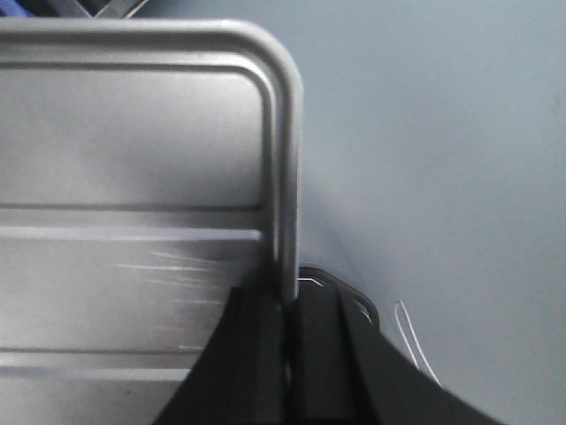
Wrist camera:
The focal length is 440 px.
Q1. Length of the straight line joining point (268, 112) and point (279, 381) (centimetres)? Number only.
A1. 6.1

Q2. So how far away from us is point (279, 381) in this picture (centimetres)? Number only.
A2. 7.5

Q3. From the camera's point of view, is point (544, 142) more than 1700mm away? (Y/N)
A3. N.

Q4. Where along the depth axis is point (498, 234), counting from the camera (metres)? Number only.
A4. 0.941

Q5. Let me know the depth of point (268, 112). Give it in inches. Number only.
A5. 4.2

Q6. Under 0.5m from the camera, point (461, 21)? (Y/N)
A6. N.

